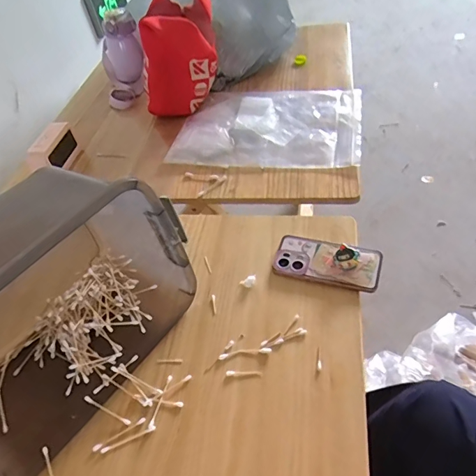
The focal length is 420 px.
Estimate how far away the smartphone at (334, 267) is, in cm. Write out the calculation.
Opposite edges: (275, 252), (380, 273)
True size across the view ≈ 16.9 cm
Size in the image = sqrt((380 - 275)^2 + (273 - 252)^2) = 107 px
Depth = focal length * true size / size in the image = 420 * 16.9 / 107 = 66.3 cm
